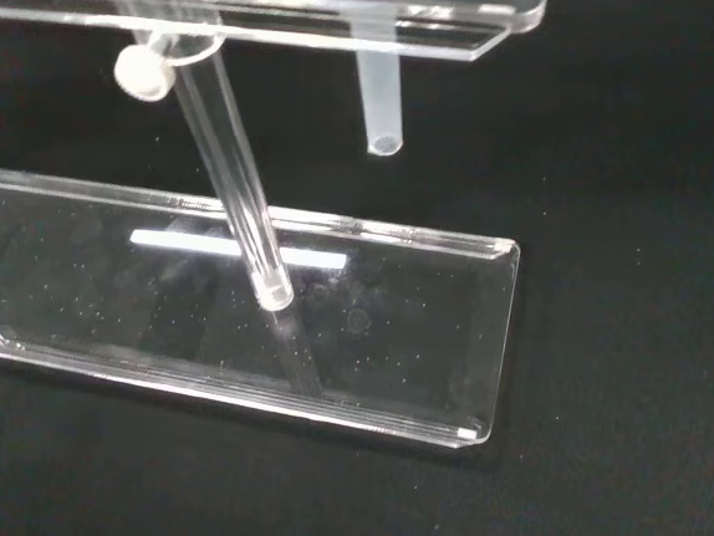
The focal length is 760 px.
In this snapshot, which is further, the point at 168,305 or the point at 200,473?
the point at 168,305

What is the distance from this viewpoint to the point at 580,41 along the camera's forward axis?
414 mm

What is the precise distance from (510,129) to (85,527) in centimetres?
26.3

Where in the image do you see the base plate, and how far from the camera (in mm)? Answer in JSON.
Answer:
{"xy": [422, 351], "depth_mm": 312}

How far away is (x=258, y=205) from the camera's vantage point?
27.6 centimetres

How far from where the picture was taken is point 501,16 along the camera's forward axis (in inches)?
5.67

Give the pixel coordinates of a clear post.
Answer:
(229, 188)

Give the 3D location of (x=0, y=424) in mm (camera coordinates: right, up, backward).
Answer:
(-147, -65, -314)

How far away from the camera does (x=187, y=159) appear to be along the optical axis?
392mm

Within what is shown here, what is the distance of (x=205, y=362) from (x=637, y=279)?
186 millimetres

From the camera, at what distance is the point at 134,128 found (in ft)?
1.340

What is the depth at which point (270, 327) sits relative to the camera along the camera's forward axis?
12.77 inches

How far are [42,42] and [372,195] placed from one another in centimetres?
23.9

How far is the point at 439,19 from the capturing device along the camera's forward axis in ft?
0.485

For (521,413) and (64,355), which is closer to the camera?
(521,413)

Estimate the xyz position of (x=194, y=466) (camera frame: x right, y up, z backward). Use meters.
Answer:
(-0.063, -0.078, -0.295)

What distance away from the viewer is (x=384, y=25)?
15.2 cm

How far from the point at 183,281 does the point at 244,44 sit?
168mm

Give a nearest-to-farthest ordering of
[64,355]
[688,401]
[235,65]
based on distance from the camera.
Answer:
1. [688,401]
2. [64,355]
3. [235,65]
